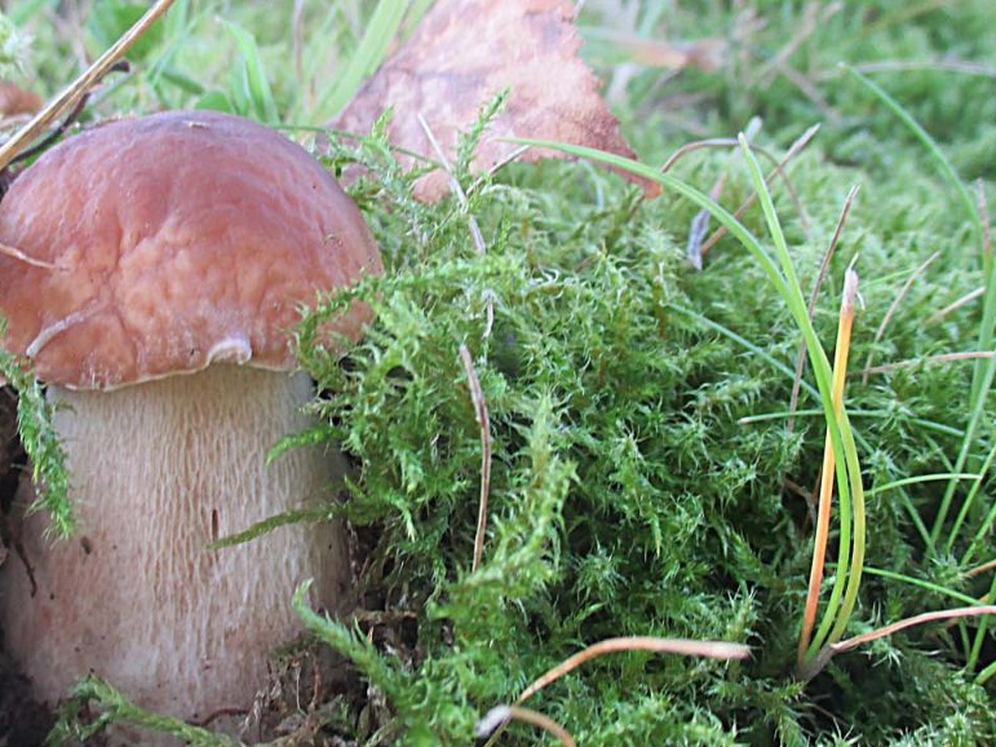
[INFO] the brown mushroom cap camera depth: 16.4 cm
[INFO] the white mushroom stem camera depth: 19.3 cm
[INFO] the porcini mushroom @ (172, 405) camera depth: 18.7 cm
